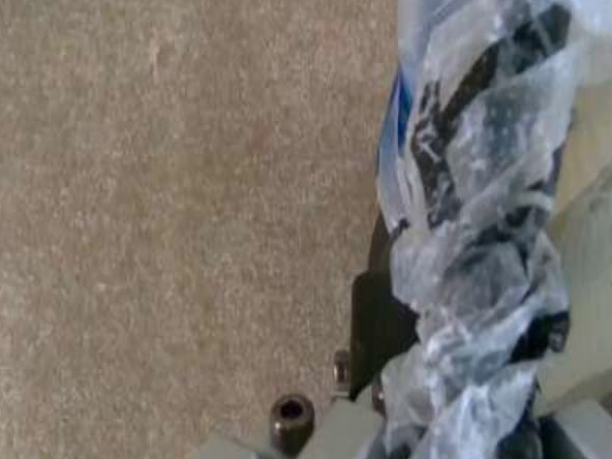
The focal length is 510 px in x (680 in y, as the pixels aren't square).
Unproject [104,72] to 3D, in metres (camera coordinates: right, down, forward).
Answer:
(-0.125, -0.074, 0.338)

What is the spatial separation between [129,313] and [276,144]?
0.117 meters

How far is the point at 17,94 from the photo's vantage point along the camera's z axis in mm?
339

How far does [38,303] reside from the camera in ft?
1.048

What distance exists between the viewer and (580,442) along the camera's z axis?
3.30 inches

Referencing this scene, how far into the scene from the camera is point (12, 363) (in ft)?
1.035

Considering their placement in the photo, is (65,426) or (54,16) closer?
(65,426)

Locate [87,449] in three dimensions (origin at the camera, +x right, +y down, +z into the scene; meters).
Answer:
(-0.126, 0.097, 0.305)

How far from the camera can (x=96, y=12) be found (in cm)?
34.4

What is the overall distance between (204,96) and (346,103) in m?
0.090

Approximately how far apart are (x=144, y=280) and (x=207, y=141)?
0.245 ft

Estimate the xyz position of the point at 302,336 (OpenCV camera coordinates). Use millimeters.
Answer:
(-2, 49, 306)

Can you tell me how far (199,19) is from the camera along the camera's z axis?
33.9 cm

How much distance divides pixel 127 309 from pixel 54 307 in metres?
0.044

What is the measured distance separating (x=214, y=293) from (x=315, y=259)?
0.063 m

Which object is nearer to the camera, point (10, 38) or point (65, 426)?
point (65, 426)

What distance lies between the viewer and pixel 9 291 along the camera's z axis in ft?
1.055

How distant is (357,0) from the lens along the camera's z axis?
1.106 ft

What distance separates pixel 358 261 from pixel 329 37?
112 mm

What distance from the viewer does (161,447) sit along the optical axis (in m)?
0.302
